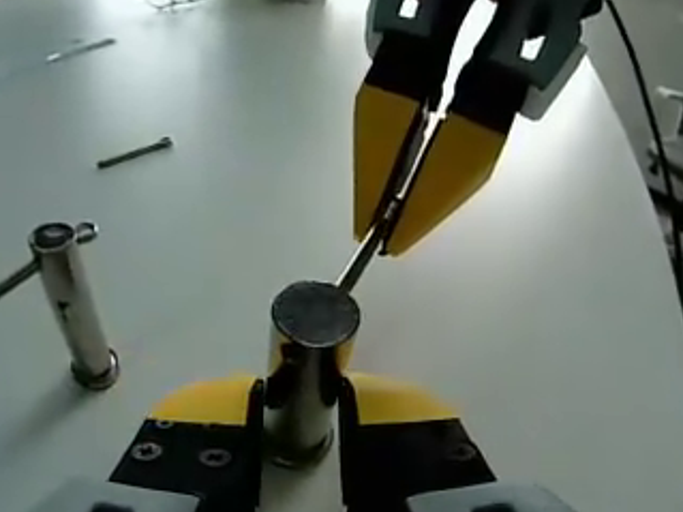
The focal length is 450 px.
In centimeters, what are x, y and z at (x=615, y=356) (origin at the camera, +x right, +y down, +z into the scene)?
(13.1, 5.3, 18.6)

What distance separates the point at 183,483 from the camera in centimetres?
6.9

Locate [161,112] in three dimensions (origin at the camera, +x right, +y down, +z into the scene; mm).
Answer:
(-131, -103, 300)

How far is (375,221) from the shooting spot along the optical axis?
0.138 m

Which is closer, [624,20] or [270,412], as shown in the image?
[270,412]

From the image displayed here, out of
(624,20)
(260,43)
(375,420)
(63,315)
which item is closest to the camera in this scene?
(375,420)

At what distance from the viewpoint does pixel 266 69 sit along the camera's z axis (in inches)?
15.66

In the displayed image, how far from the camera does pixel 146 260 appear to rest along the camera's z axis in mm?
190

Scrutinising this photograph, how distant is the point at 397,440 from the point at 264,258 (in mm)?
134

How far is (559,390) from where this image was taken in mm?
170

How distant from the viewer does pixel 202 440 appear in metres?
0.083

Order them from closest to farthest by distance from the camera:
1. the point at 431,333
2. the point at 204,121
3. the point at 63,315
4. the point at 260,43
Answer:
the point at 63,315 → the point at 431,333 → the point at 204,121 → the point at 260,43

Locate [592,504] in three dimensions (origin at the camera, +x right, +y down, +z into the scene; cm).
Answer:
(9.2, 9.4, 13.0)

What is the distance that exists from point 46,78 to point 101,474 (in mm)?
368

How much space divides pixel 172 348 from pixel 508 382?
0.131 meters

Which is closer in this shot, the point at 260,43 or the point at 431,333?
the point at 431,333

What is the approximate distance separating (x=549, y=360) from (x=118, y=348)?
17.5 cm

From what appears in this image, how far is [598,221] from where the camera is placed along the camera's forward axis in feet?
0.906

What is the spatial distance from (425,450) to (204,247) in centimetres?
15.3

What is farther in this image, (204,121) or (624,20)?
(624,20)

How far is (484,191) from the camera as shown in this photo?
283 millimetres

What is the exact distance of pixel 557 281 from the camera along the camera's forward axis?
223mm

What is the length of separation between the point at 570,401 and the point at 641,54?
2344mm
